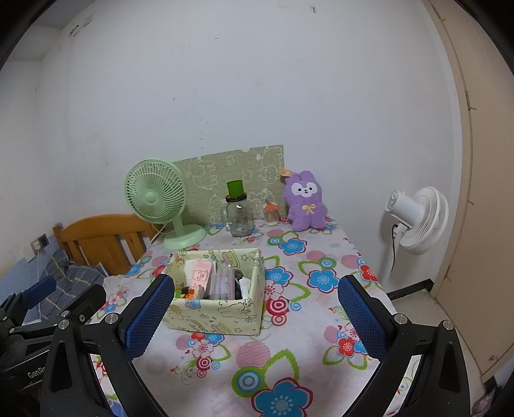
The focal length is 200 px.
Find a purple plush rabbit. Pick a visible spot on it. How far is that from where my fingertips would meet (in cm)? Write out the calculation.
Where the fingertips would meet: pixel (257, 274), depth ≈ 12.9 cm
Purple plush rabbit: pixel (302, 193), depth ≈ 65.6 cm
Forward = object depth - fingertip depth = 65.6 - 12.9 = 52.7 cm
Right of the fingertips ≈ 15.8 cm
Down from the fingertips ≈ -12.6 cm
Straight-line distance = sqrt(forward^2 + right^2 + down^2) = sqrt(52.7^2 + 15.8^2 + (-12.6)^2) = 56.4 cm
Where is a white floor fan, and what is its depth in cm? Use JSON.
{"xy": [421, 215], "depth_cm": 56.2}
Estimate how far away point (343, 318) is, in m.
0.311
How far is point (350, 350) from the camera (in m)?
0.243
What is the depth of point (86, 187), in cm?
74.9
